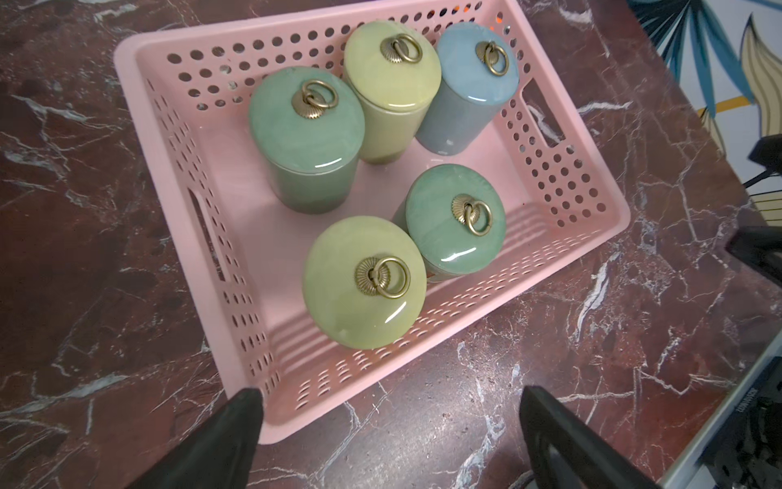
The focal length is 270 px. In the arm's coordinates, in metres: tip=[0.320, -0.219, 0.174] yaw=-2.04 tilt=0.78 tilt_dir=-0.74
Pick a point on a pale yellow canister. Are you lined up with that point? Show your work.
Pale yellow canister: at (363, 281)
Going straight down, the gripper lands at: (352, 360)
Offset right in the image ≈ -0.001 m
Offset up in the image ≈ 0.047 m
Image right, in the arm's axes = (cos(yaw), sin(yaw)) = (cos(-2.04), sin(-2.04)) = (-0.452, -0.892)
Image up, in the arm's axes = (-sin(yaw), cos(yaw)) = (0.892, -0.452)
Move = offset right × image right + offset up × image up = -0.001 × (-0.452, -0.892) + 0.047 × (0.892, -0.452) = (0.042, -0.020) m
New position = tip + move = (0.320, -0.219) + (0.042, -0.020) = (0.362, -0.239) m
Distance to move = √(0.042² + (-0.020)²) = 0.047 m
Lined up (within 0.02 m)? 0.047 ≥ 0.02, so no
